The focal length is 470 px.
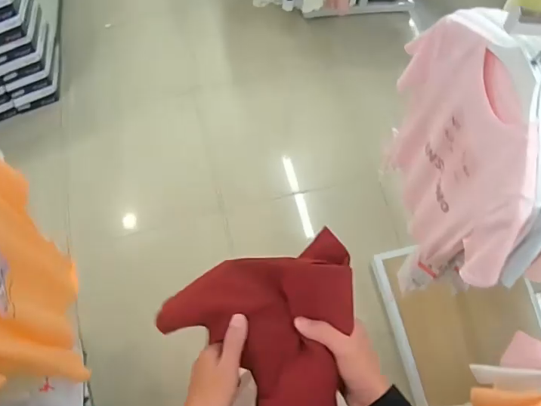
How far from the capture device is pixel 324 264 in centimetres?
45.6

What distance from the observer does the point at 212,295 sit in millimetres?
476

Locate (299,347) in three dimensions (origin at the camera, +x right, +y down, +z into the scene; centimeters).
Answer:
(2.9, 14.3, 44.5)

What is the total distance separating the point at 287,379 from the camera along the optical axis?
1.414ft

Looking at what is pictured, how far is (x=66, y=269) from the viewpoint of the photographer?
3.415ft

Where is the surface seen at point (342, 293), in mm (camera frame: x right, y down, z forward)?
(72, 90, 454)

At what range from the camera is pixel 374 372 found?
42.2 cm

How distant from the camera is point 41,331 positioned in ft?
2.775

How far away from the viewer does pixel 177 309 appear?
51.6 cm

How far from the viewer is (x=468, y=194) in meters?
0.739

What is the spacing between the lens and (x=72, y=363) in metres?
0.924
